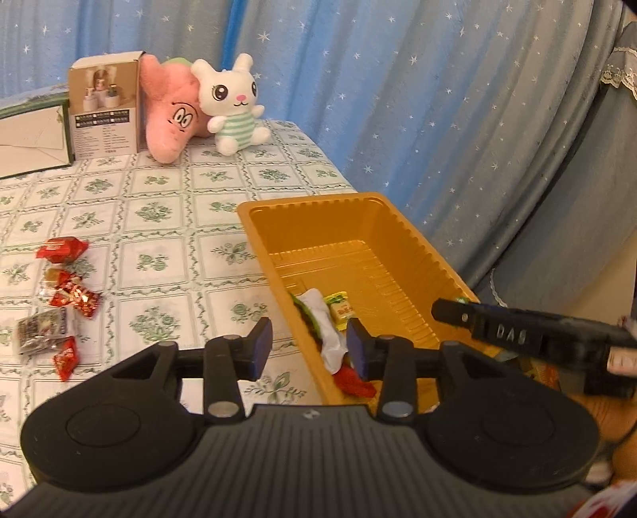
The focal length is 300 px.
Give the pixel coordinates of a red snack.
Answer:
(352, 382)

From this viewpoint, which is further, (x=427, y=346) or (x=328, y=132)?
(x=328, y=132)

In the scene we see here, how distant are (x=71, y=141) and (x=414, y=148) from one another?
0.932 m

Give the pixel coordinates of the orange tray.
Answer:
[302,199]

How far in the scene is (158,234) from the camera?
1.141 ft

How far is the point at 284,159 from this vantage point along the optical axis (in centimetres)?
56.5

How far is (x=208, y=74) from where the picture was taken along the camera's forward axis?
43.8 centimetres

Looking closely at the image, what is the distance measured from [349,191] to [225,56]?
1.483ft

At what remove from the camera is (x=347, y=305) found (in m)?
0.328

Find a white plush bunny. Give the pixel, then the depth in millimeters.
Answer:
(235,104), 474 millimeters

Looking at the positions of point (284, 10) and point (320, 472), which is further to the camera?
point (284, 10)

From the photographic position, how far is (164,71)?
41.7 cm

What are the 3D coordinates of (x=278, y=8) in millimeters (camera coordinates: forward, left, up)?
(512, 75, 560)

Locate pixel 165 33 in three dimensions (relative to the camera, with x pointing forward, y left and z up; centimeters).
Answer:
(52.4, 36.4, 54.5)

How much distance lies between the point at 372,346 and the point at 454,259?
48.11 inches

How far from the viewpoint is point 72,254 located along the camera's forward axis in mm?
265

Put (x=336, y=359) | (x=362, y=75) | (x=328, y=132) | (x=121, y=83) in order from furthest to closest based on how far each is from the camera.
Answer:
(x=328, y=132)
(x=362, y=75)
(x=121, y=83)
(x=336, y=359)

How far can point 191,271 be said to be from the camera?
324 millimetres

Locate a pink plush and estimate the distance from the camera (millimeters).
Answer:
[171, 115], 456 millimeters

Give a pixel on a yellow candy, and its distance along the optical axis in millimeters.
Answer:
[340,309], 321 millimeters

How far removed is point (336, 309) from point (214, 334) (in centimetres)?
13.2

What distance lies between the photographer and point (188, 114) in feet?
1.566
